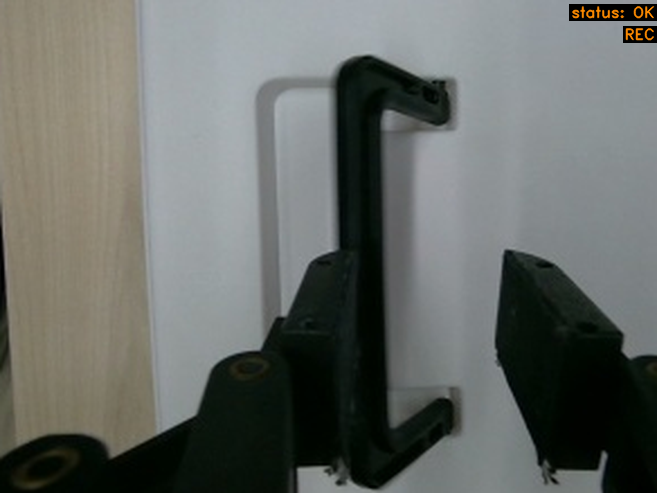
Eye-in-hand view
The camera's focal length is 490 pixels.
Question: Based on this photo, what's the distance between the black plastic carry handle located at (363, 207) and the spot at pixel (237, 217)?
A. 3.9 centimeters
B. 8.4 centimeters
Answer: A.

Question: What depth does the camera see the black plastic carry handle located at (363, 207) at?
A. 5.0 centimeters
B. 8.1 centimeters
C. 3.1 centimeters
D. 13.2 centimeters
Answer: D.

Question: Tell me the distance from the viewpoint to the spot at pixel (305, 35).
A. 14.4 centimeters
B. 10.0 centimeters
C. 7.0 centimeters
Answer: A.

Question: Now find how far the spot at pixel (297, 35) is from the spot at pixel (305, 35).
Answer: 0.2 centimeters

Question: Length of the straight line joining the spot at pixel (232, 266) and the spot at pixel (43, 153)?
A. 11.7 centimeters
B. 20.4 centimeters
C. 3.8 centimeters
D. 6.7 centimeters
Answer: B.

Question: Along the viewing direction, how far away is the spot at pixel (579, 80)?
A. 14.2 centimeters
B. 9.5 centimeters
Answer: A.

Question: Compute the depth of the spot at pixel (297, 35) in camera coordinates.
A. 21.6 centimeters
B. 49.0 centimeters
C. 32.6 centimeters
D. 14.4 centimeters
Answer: D.

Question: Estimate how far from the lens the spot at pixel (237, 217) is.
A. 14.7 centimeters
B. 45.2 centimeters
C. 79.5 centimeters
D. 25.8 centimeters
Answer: A.

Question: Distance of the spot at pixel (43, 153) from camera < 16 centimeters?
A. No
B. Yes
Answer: A.

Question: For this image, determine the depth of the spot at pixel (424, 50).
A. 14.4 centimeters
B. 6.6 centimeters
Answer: A.

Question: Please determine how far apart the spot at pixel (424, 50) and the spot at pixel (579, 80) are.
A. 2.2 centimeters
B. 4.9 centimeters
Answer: B.

